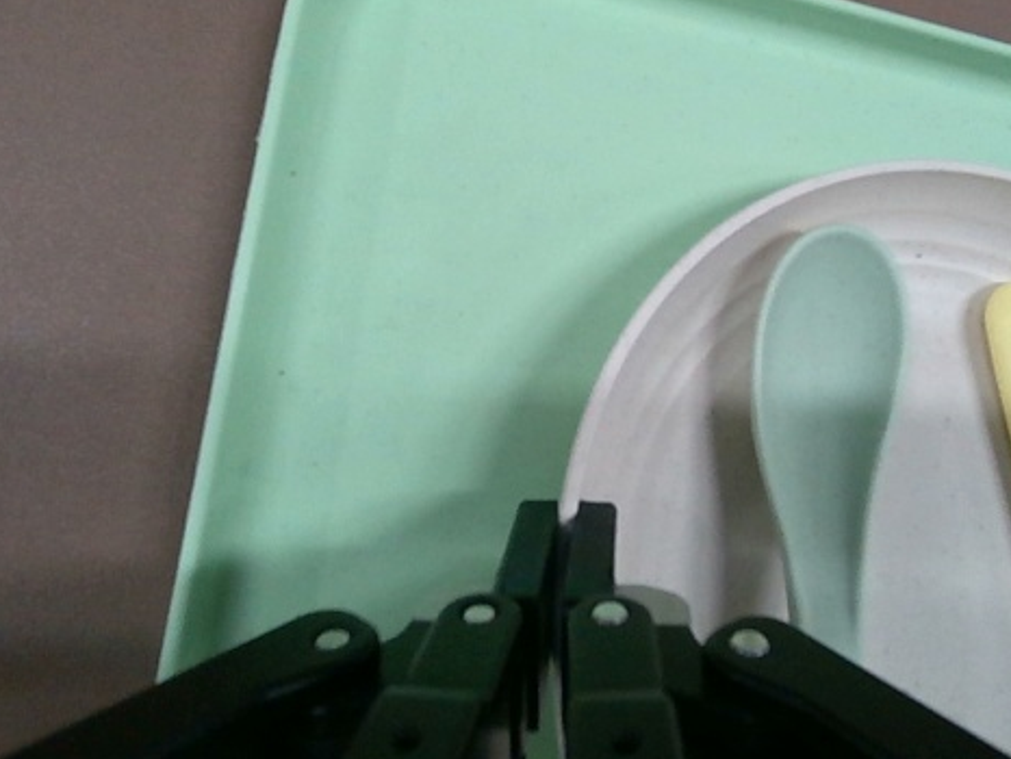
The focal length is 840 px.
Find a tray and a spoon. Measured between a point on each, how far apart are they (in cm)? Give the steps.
Tray: pixel (517, 107), depth ~ 18.7 cm
Spoon: pixel (825, 365), depth ~ 18.0 cm
Gap across the image ~ 8.8 cm
Depth gap = 18.7 - 18.0 = 0.7 cm
Total distance = sqrt(gap across the image**2 + depth gap**2) = sqrt(8.8**2 + 0.7**2) = 8.8 cm
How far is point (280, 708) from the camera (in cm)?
10.1
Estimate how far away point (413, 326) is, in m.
0.175
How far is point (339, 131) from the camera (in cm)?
17.6
